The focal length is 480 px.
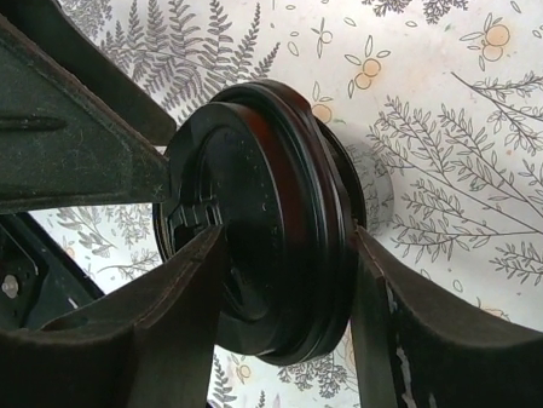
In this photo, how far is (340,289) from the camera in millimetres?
146

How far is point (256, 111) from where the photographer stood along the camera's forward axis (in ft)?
0.52

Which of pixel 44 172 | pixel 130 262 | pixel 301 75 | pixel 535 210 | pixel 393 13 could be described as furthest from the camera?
pixel 130 262

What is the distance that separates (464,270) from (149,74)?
9.16 inches

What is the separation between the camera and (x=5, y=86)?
0.411 feet

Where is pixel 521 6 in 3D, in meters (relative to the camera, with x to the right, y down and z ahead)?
(0.111, -0.088, 0.201)

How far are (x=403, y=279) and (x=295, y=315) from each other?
54 millimetres

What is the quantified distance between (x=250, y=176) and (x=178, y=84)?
0.18m

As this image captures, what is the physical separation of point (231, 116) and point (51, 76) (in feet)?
0.18

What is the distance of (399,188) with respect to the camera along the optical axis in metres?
0.24

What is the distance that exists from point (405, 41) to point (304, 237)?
137mm

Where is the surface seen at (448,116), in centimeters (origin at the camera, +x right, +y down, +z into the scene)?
(8.5, -4.2, 22.2)

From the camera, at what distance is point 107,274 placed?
14.07 inches

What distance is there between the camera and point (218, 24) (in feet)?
0.94

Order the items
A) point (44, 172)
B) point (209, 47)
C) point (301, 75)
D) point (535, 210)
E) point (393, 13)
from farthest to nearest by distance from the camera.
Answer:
point (209, 47) > point (301, 75) > point (393, 13) > point (535, 210) > point (44, 172)

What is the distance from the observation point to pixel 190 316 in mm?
101

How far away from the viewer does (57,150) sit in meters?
0.13

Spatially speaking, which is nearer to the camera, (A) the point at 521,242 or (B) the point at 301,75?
(A) the point at 521,242

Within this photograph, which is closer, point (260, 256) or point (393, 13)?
point (260, 256)

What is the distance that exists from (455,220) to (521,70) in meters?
0.07

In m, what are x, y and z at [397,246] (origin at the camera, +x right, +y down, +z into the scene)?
(0.064, 0.021, 0.241)

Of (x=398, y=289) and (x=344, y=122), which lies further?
(x=344, y=122)

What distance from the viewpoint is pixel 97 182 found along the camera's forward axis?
0.457 ft
